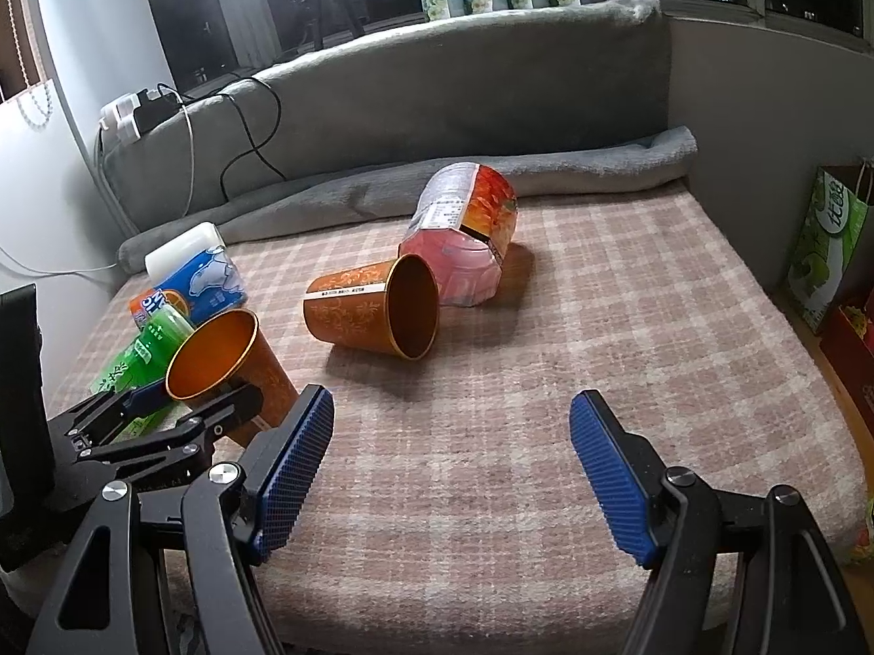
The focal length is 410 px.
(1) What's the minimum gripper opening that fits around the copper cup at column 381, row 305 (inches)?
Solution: That'd be about 2.4 inches.
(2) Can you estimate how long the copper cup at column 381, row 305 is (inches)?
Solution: It's about 3.9 inches long.
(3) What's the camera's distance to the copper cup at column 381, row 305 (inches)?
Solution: That's 9.7 inches.
